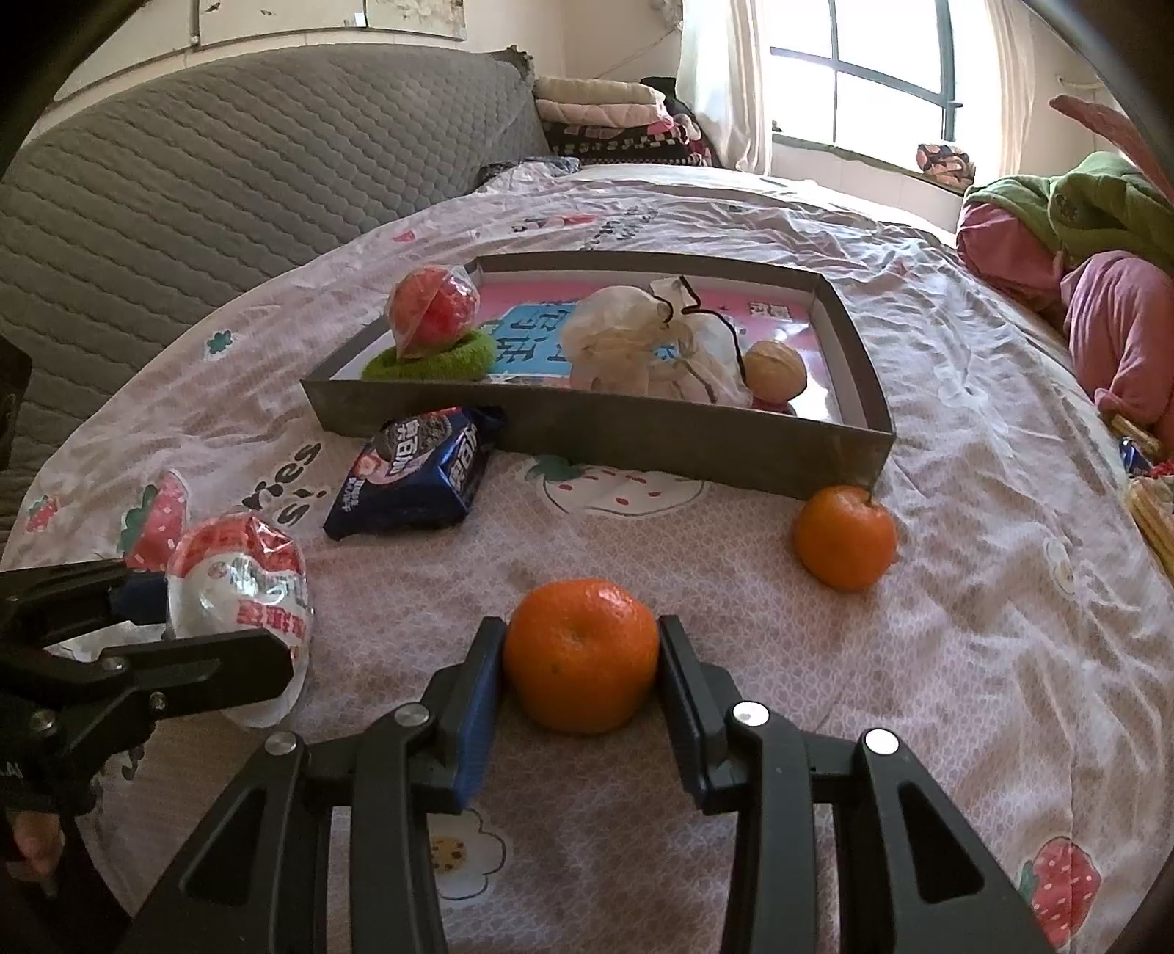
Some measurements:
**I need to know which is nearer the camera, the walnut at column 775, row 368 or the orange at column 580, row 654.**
orange

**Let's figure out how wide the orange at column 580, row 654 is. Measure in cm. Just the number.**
3.7

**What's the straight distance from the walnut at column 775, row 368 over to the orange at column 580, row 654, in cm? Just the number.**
16.4

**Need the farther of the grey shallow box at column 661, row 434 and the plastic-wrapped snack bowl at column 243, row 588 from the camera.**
grey shallow box

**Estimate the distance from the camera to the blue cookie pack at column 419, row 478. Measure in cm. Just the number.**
15.9

